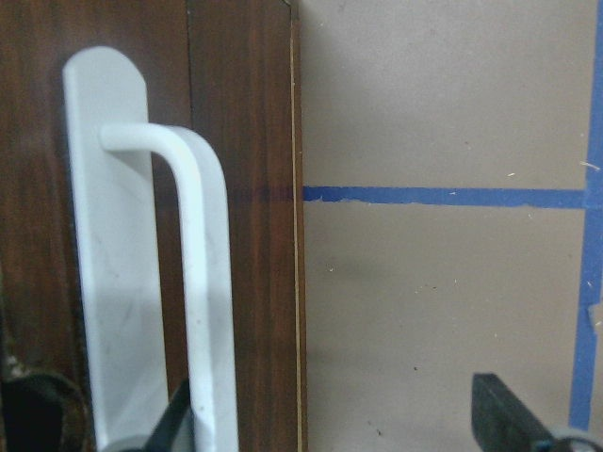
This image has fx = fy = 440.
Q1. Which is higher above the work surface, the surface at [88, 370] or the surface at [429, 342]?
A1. the surface at [88, 370]

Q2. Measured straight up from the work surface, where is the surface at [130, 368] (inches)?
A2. 6.4 in

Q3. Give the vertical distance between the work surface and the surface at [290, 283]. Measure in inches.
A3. 0.9 in

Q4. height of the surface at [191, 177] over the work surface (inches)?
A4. 6.5 in

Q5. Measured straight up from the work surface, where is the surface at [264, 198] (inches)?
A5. 2.2 in

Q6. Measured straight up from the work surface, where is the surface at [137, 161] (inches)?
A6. 6.1 in

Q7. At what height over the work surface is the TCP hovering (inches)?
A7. 4.5 in

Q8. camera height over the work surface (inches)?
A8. 10.2 in

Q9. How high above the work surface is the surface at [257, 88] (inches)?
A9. 2.4 in

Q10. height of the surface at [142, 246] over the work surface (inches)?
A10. 6.1 in

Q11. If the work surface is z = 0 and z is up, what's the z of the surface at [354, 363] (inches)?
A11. 0.0 in

